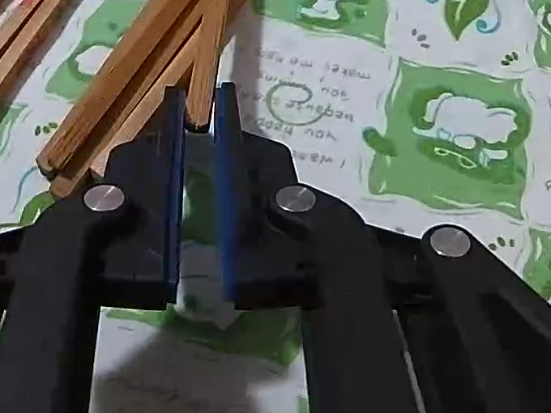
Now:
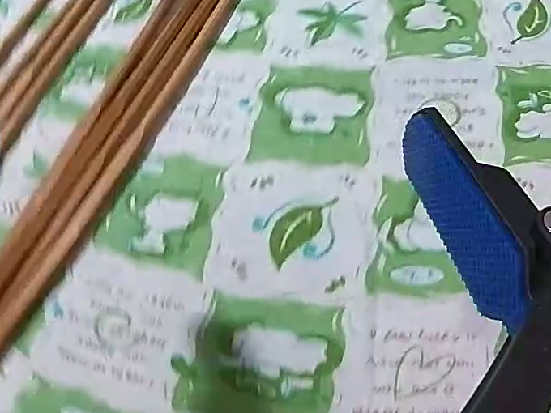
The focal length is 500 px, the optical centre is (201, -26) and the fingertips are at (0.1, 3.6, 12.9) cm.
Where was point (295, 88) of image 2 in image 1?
out of view
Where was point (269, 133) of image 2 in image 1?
out of view
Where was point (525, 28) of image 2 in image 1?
out of view
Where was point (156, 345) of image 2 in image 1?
[343, 119]
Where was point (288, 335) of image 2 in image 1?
[477, 104]
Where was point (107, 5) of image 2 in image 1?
out of view
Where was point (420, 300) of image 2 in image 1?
out of view
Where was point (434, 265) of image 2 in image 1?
out of view
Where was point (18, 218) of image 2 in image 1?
out of view
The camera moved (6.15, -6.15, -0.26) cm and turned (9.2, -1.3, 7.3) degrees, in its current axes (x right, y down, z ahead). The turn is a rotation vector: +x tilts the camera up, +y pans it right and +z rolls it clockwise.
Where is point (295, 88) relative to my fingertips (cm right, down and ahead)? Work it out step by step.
Match in image 1: out of view, so can't triangulate
Estimated depth ≈ 19.0 cm
Right of the camera ≈ 3.7 cm
Down from the camera ≈ 4.5 cm
Offset = (right, down, depth) - fingertips = (3.7, 4.5, 19.0) - (0.1, 3.6, 12.9) = (3.6, 0.9, 6.1) cm
Between the fingers? no
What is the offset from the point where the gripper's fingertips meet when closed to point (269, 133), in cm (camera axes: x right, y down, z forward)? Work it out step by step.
Match in image 1: out of view, so can't triangulate
Estimated depth ≈ 17.8 cm
Right of the camera ≈ 2.5 cm
Down from the camera ≈ 5.9 cm
Offset = (right, down, depth) - fingertips = (2.5, 5.9, 17.8) - (0.1, 3.6, 12.9) = (2.4, 2.3, 4.9) cm
Between the fingers? no
